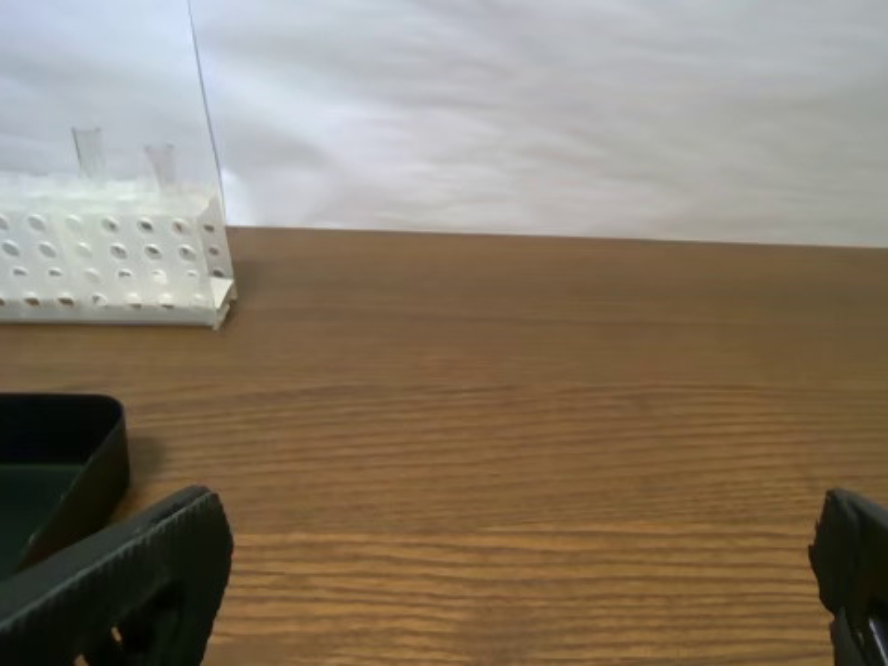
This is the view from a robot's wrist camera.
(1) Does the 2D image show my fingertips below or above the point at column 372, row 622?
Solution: above
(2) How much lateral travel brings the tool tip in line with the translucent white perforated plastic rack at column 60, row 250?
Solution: 33.1 centimeters left
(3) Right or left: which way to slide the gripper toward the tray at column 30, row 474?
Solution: left
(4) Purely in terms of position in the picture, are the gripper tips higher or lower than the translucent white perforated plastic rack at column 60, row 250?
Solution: lower
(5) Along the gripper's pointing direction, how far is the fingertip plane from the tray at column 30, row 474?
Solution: about 13.5 centimeters
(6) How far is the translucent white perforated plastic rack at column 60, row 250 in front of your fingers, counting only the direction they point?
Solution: about 28.2 centimeters
